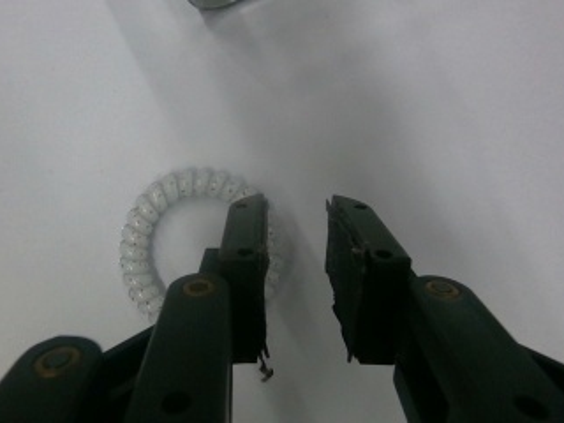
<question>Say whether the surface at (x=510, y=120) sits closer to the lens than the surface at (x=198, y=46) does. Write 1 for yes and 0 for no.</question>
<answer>0</answer>
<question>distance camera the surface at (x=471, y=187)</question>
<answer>approx. 0.148 metres</answer>
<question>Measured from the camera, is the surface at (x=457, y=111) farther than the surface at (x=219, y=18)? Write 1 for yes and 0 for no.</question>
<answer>1</answer>
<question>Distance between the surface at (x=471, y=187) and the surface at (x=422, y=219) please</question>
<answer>approx. 0.023 metres</answer>
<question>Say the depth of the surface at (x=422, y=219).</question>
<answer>approx. 0.145 metres</answer>
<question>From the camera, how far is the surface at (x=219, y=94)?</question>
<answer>approx. 0.127 metres</answer>
